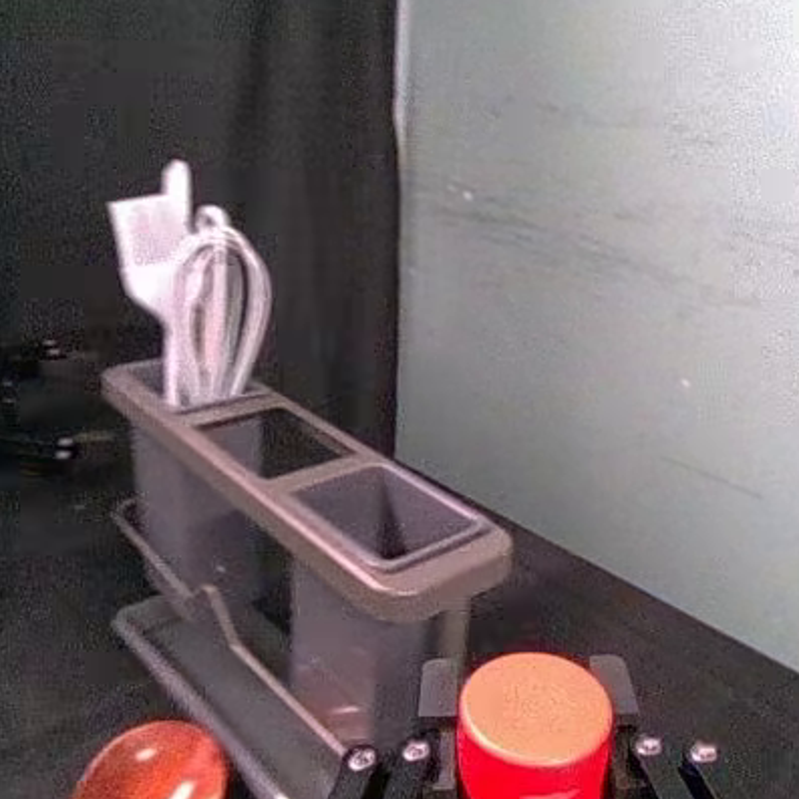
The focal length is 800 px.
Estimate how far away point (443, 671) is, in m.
0.150
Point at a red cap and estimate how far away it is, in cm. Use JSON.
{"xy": [532, 747], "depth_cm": 12.4}
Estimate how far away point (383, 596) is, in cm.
25.0
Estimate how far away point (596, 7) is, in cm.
78.1
